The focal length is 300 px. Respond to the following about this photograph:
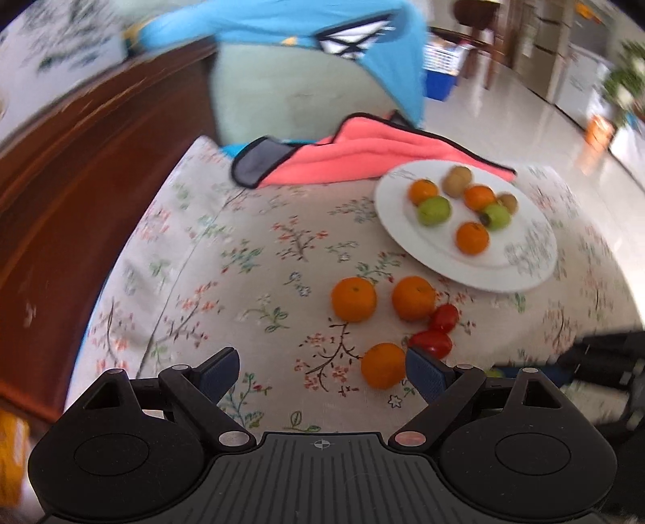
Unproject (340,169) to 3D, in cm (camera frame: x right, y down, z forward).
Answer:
(2.0, -12.6, 33.1)

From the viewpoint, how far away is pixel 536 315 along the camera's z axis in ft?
0.700

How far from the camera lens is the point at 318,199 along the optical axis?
0.315 m

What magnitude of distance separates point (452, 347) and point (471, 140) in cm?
131.3

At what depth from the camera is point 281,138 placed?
16.95 inches

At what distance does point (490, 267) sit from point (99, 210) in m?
0.347

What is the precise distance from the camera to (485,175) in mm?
326

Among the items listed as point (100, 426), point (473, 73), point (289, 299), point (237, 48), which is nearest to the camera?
point (100, 426)

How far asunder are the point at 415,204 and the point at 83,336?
0.337 meters

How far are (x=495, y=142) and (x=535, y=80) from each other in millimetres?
2148

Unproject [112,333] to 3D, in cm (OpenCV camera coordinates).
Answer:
(-15.9, 4.1, 18.4)

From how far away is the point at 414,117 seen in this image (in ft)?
1.270

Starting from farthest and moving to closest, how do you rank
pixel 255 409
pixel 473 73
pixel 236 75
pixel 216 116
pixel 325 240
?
pixel 473 73 > pixel 216 116 > pixel 236 75 > pixel 325 240 > pixel 255 409

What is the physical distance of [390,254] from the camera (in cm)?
26.3

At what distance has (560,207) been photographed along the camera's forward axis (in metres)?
0.320

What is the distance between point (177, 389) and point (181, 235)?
0.741 ft

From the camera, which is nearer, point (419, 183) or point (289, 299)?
point (289, 299)

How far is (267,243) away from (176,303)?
0.098 metres

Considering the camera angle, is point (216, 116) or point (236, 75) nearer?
point (236, 75)

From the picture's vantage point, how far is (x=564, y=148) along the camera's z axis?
4.156ft

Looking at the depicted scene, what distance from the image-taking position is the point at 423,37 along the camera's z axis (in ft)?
0.969

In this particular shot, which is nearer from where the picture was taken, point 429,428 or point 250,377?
point 429,428

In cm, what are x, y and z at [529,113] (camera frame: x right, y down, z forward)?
(153.6, -123.3, 159.5)
